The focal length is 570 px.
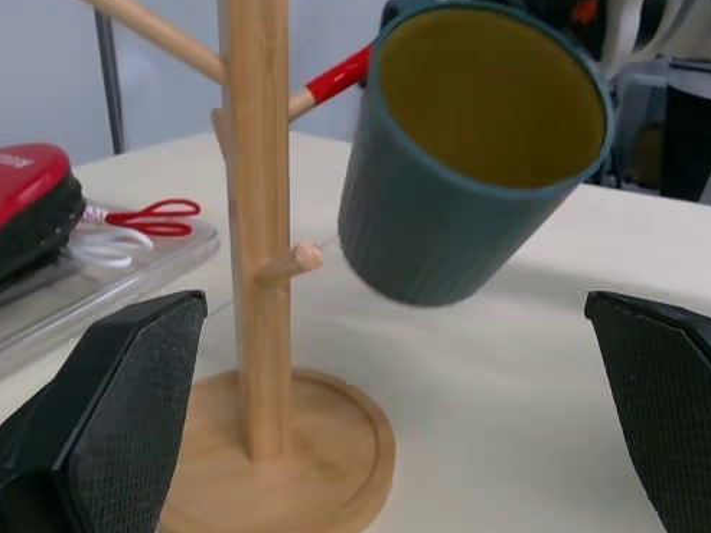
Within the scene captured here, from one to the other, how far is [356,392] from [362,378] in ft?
0.10

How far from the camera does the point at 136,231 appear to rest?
44.5 centimetres

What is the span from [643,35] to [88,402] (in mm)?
291

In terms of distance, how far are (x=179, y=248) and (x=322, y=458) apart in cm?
25.9

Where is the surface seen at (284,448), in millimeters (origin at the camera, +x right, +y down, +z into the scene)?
(-34, 87, 268)

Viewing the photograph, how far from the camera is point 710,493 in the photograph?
0.07 m

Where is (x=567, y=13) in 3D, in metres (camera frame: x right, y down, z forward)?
(0.092, -0.110, 0.246)

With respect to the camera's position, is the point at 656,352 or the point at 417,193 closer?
the point at 656,352

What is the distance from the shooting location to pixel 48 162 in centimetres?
42.6

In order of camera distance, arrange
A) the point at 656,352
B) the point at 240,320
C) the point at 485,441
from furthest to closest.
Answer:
the point at 485,441, the point at 240,320, the point at 656,352

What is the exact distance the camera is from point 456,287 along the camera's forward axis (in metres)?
0.25

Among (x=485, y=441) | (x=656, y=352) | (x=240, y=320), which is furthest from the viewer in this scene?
(x=485, y=441)

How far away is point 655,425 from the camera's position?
79mm

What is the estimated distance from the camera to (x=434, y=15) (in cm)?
20.7

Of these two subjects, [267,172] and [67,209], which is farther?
[67,209]

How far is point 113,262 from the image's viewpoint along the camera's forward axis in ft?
1.41

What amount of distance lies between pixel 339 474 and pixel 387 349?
0.11 meters

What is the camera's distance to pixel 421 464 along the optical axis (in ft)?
0.92

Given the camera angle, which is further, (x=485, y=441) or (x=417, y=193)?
(x=485, y=441)

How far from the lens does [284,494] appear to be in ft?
0.82

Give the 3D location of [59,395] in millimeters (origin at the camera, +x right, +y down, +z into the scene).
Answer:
(-34, 15, 63)

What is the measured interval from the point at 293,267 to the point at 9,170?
34.4cm
